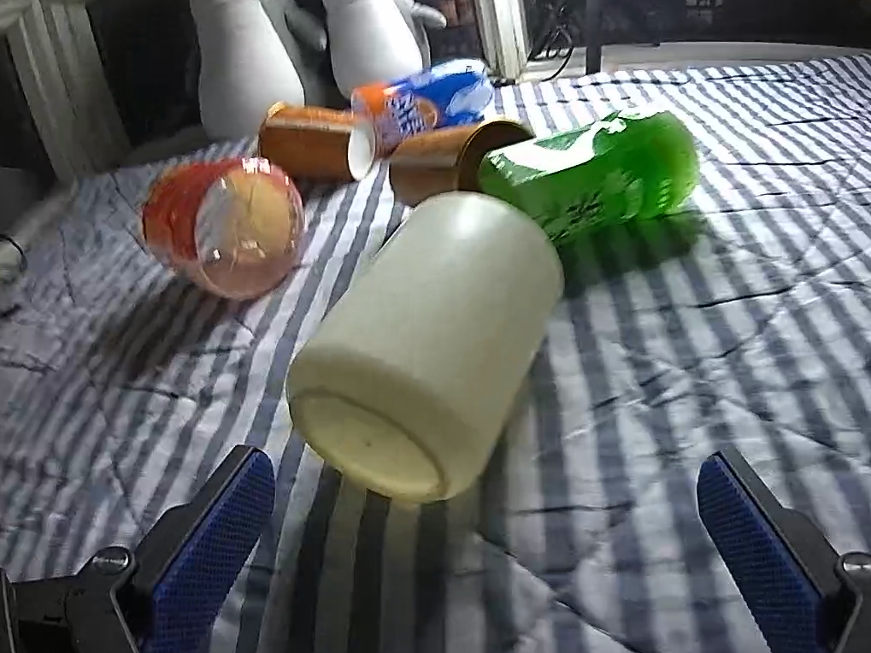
Reading the image line by line, starting at the top like a page of text, which of the red cup located at (224, 226) or the cream white cup located at (426, 346) comes earlier?
the red cup

When swapping the green can located at (591, 174) and the cream white cup located at (426, 346), which object travels toward the right of the frame: the cream white cup located at (426, 346) or the green can located at (591, 174)?
the cream white cup

If the green can located at (591, 174) and the blue-orange can located at (420, 105) swapped places, would the green can located at (591, 174) look smaller to the camera afterward?
yes

Is the red cup located at (224, 226) closest to the right or left edge of the photo?
left

After turning this image 90 degrees to the left, is the green can located at (591, 174) in the top or bottom half?
top

When handing tools across in bottom-to-top image order, which of the green can located at (591, 174) or the cream white cup located at (426, 346) passes over last?
the green can

